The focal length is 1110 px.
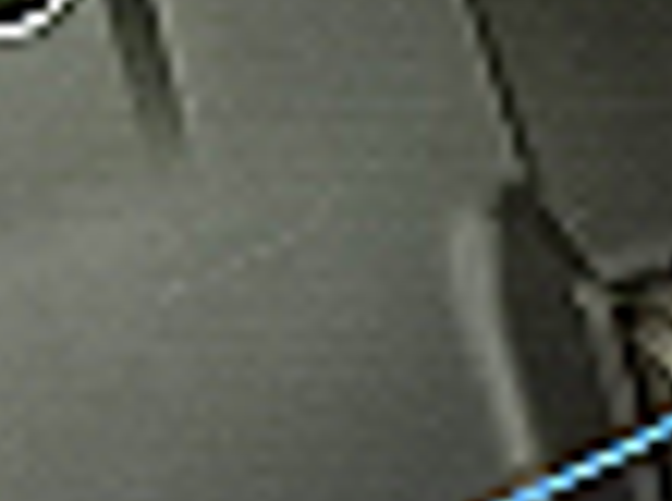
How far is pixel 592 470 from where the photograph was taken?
364 mm

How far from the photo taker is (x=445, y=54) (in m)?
0.431

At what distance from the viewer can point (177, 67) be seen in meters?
0.424

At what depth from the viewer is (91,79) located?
0.420m

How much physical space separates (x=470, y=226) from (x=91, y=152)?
140 millimetres

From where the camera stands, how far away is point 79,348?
0.412 meters

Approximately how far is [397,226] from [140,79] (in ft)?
0.358

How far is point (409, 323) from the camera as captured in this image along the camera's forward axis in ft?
1.349

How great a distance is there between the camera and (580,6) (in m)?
0.476

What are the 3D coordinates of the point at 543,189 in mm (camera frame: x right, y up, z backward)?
(87, 26, -458)

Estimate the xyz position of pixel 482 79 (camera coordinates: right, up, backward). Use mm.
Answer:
(57, 67, -429)

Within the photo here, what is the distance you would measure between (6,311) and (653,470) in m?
0.230

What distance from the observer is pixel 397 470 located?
1.318ft

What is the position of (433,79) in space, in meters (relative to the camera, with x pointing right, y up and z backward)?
(0.038, 0.067, -0.428)

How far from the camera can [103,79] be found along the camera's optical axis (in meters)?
0.421

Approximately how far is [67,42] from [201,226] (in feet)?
0.274

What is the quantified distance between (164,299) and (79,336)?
0.102 ft

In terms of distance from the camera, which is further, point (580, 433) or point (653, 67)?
point (653, 67)
